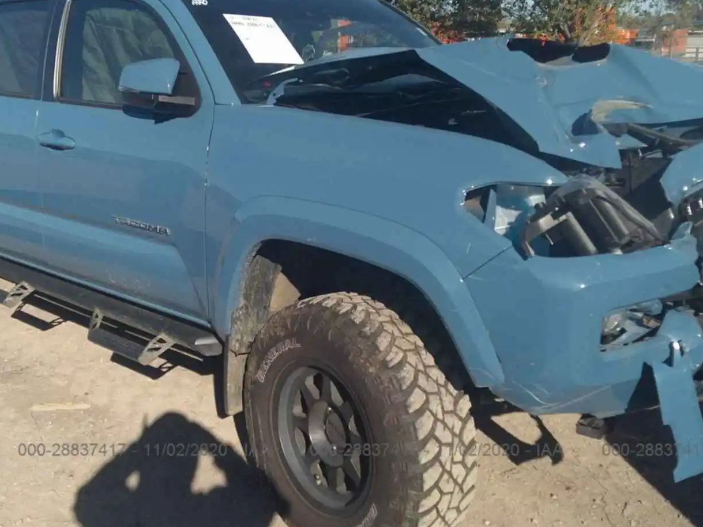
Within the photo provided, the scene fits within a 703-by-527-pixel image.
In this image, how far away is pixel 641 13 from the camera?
22678mm

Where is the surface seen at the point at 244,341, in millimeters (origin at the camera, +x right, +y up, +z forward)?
(-411, -299, 3190)

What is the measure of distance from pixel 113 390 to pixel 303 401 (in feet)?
5.46

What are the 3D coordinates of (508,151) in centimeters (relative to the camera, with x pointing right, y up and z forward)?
(47, 33, 251)

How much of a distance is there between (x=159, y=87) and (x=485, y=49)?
1.19 metres

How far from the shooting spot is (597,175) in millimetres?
2784

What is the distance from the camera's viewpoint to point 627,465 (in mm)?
3616

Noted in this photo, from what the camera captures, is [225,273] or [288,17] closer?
[225,273]

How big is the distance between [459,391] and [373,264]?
0.51 meters

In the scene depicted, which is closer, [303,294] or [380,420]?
[380,420]

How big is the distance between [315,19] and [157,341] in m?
1.63

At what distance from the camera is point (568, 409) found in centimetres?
257

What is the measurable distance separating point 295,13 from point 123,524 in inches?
90.8

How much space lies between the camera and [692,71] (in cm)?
332

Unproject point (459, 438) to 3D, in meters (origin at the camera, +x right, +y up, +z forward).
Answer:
(0.34, -0.55, 2.68)

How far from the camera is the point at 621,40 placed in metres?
19.5

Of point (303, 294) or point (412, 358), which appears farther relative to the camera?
point (303, 294)

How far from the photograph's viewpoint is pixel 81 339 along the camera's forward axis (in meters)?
5.07

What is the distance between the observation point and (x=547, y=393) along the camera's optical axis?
2453 millimetres

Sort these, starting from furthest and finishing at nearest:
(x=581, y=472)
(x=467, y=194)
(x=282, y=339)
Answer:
(x=581, y=472)
(x=282, y=339)
(x=467, y=194)

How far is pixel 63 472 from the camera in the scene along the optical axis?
3.54 metres

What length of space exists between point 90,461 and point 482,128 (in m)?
2.19

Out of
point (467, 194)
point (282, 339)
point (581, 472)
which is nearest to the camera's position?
point (467, 194)
